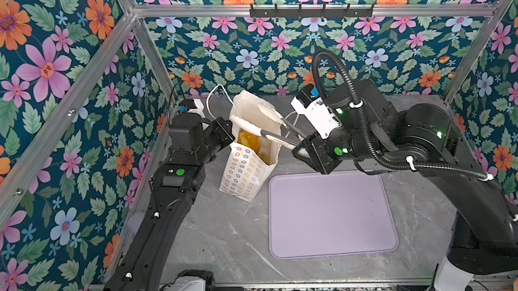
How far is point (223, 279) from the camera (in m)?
0.809
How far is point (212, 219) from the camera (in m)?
0.910
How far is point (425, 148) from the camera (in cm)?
35.8
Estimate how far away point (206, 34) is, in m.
1.036
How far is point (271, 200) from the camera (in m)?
0.934
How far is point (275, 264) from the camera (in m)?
0.827
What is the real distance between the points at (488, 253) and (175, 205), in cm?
50.8
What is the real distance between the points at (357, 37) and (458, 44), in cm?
37.7
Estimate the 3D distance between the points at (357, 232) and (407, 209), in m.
0.187
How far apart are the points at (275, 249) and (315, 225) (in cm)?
13.7
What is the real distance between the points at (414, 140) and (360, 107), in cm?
7.7
